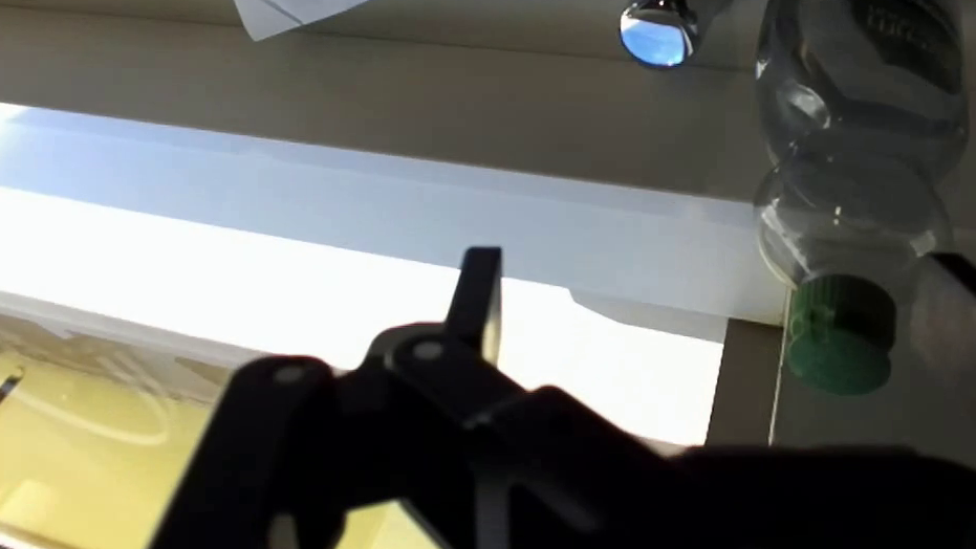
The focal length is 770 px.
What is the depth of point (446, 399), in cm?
10.3
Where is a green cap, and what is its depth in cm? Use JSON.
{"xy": [844, 310], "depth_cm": 21.4}
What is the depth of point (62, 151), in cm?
51.8
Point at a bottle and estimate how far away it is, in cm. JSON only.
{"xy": [863, 103], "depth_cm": 25.6}
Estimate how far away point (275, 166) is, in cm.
45.3
